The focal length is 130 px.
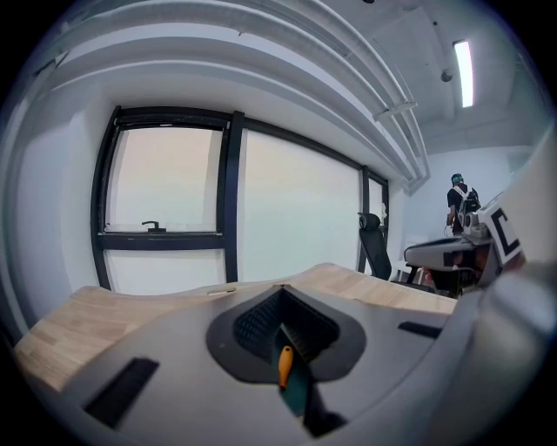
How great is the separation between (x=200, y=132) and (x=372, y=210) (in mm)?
2275

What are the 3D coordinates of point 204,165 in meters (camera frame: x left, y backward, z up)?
(0.470, -0.723, 0.363)

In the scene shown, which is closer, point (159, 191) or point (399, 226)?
point (159, 191)

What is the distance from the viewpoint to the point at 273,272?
100.5 cm

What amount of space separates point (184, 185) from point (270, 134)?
2.404 ft

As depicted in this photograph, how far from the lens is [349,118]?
3.071 ft

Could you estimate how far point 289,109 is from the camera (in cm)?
70.6

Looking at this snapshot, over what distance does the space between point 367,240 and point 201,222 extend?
119.1 centimetres

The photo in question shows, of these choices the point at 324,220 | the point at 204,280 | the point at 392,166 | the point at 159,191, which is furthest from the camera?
the point at 392,166

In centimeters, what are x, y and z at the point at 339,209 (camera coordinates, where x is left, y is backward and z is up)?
(-66.9, -136.6, 14.6)

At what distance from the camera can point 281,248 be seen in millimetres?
1029

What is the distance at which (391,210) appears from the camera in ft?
6.257

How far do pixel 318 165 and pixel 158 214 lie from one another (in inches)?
52.67

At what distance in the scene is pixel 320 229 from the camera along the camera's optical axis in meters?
1.229

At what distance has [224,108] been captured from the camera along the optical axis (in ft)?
2.205

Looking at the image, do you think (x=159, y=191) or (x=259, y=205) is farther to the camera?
(x=259, y=205)

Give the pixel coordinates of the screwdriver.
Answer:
(285,367)

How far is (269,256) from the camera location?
0.981 m
